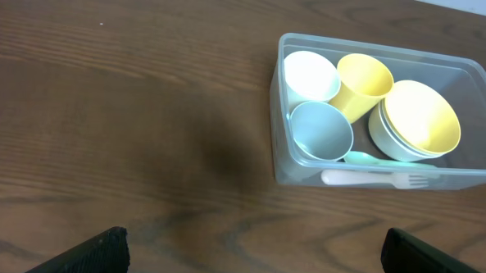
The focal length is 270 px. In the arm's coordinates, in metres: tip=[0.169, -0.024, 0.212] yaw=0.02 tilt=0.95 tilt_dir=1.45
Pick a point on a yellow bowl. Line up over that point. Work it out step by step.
Yellow bowl: at (422, 118)
Where the gripper would land: (209, 271)
Gap right in the image ≈ 0.298 m
Gap up in the image ≈ 0.213 m
Image right, in the arm's axes = (cos(yaw), sin(yaw)) = (cos(0.02), sin(0.02)) = (1.000, 0.020)
Image up, in the arm's axes = (-sin(yaw), cos(yaw)) = (-0.020, 1.000)
Move = gap right · image right + gap up · image up = 0.298 · (1.000, 0.020) + 0.213 · (-0.020, 1.000) = (0.294, 0.219) m
Target = tip + move = (0.169, -0.024) + (0.294, 0.219) = (0.463, 0.195) m
Distance to move = √(0.294² + 0.219²) = 0.367 m
Lined up before the move (within 0.02 m)? 0.367 ≥ 0.02, so no
